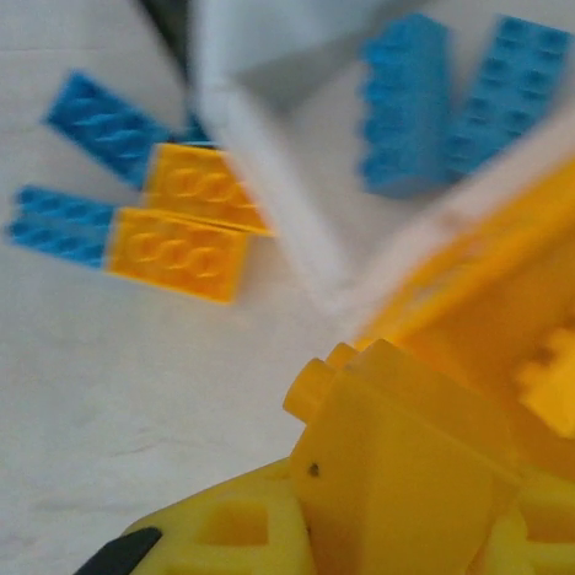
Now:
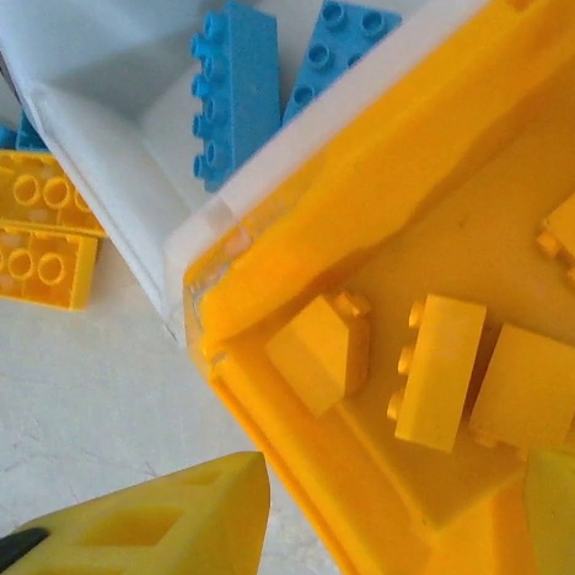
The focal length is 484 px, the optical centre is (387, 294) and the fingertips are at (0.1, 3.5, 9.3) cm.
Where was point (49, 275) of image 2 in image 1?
[199, 267]
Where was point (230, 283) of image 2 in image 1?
[459, 282]
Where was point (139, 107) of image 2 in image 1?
[293, 105]
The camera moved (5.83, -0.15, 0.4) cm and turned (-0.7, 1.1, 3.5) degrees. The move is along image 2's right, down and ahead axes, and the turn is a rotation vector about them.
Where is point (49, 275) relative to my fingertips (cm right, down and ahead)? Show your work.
In image 1: (199, 267)
Lens distortion: small
Without the rotation = (199, 267) rotated by (0.7, -1.1, -3.5) degrees = (187, 273)
Shift in x = 187 - 49 = 138 px
Pixels from centre = 187 - 387 = -200 px
Depth = (focal length · move right - pixels from centre · move ahead) / shift = (484 · 5.83 - (-200) · 0.4) / 138 = (2821.72 - (-80)) / 138 = 2901.72 / 138 = 21.0 cm
Right of the camera ≈ -14.9 cm
Down from the camera ≈ -0.8 cm
From the fingertips = (right, down, depth) - fingertips = (-14.9, -0.8, 21.0) - (0.1, 3.5, 9.3) = (-15.0, -4.3, 11.7) cm
Between the fingers? no
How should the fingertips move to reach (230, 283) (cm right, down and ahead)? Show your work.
In image 1: (459, 282)
Lens distortion: small
Without the rotation = (459, 282) rotated by (0.7, -1.1, -3.5) degrees = (449, 272)
Shift in x = 449 - 230 = 219 px
Pixels from centre = 449 - 387 = 62 px
Depth = (focal length · move right - pixels from centre · move ahead) / shift = (484 · 5.83 - 62 · 0.4) / 219 = (2821.72 - 24.8) / 219 = 2796.92 / 219 = 12.8 cm
Right of the camera = (x - centre x) · depth / focal length = (230 - 387) · 12.8 / 484 = -4.2 cm
Down from the camera = (y - centre y) · depth / focal length = (283 - 294) · 12.8 / 484 = -0.3 cm
From the fingertips = (right, down, depth) - fingertips = (-4.2, -0.3, 12.8) - (0.1, 3.5, 9.3) = (-4.3, -3.8, 3.5) cm
Between the fingers? no
